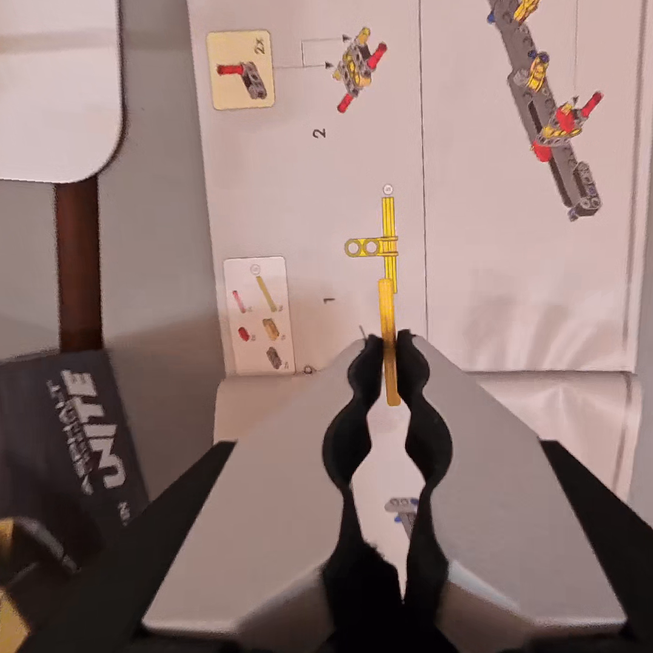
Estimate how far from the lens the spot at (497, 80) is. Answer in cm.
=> about 21.4 cm
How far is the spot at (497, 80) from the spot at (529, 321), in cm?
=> about 10.1 cm
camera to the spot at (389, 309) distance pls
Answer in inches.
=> about 5.8 in
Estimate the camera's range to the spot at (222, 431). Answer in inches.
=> about 8.7 in
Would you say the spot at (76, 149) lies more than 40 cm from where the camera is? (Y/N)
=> N
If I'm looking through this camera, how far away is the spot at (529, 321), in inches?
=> about 8.4 in
